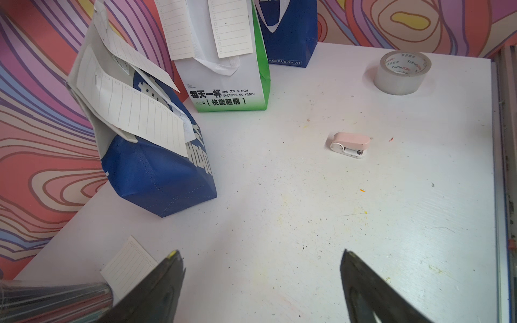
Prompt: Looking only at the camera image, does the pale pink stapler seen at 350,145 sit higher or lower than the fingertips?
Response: higher

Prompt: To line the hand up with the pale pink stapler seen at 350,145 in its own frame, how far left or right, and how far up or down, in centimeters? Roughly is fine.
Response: right: 17 cm / down: 5 cm

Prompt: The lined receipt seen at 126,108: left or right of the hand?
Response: left

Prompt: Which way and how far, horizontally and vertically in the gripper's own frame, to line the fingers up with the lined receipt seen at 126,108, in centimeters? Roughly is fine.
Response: left: 15 cm / up: 4 cm

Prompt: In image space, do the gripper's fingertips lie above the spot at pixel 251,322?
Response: yes

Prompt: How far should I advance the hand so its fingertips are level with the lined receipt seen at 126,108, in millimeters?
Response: 140 mm

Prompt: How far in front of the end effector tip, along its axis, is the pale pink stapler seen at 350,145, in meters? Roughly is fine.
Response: 0.26 m

